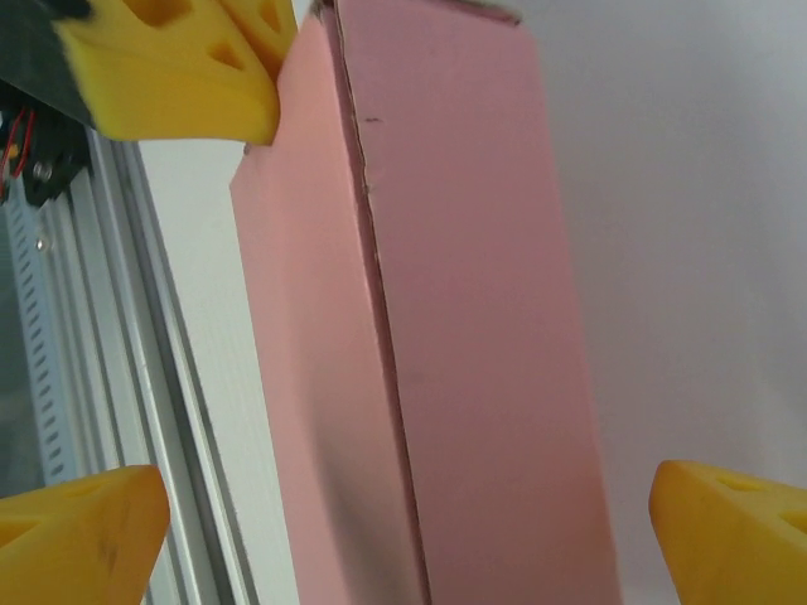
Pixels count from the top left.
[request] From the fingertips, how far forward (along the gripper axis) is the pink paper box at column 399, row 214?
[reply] 11 millimetres
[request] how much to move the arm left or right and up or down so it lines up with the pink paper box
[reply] left 2 millimetres, then up 50 millimetres
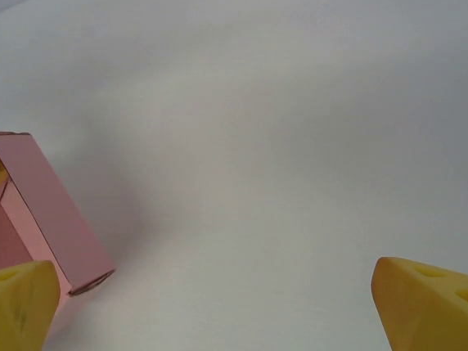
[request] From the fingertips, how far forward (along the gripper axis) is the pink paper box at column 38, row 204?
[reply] 126 millimetres
